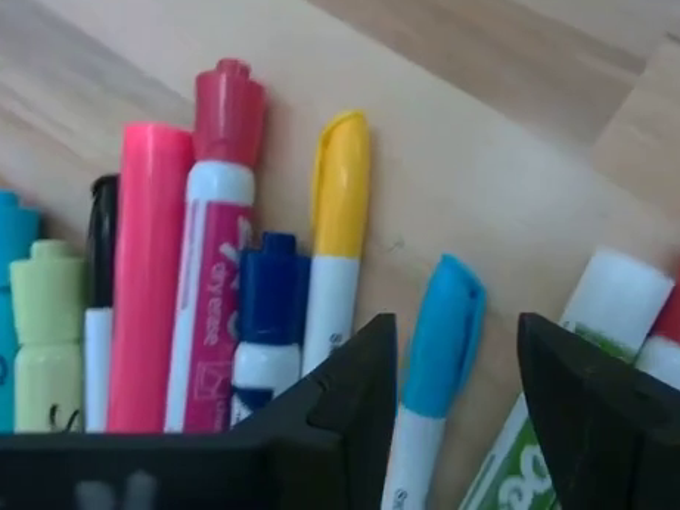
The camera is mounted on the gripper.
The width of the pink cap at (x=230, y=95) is 17 mm.
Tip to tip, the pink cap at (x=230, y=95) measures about 28 mm.
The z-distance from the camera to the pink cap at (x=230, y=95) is 125 mm.
